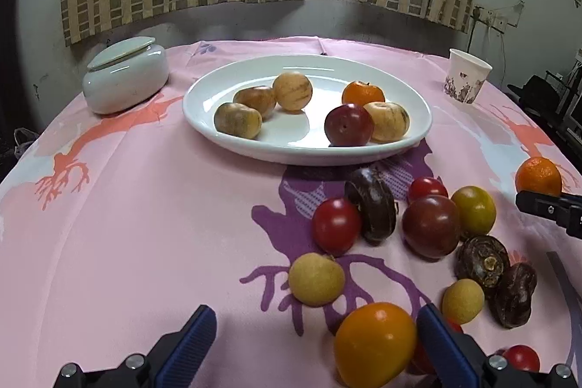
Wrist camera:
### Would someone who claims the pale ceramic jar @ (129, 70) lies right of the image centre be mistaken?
yes

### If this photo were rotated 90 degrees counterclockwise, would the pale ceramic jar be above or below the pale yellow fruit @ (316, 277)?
below

